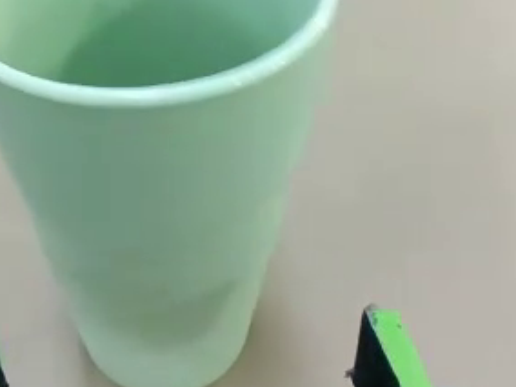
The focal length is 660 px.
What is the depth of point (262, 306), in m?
0.26
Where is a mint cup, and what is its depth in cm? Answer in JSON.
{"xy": [138, 31], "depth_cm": 19.9}
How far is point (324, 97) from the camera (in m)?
0.34
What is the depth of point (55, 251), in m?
0.17
